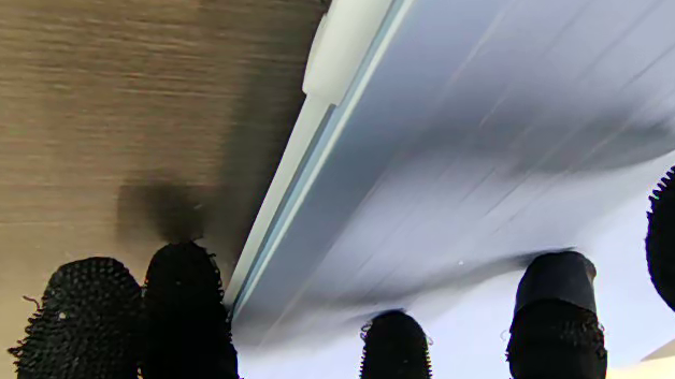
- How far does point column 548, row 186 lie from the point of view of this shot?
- Roughly 4.4 inches
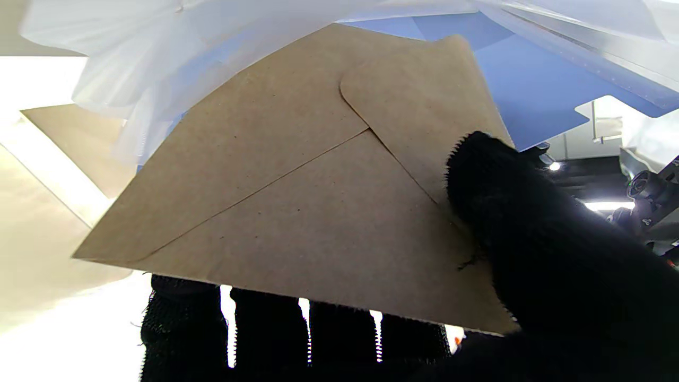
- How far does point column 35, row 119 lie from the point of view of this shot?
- Roughly 12.4 inches
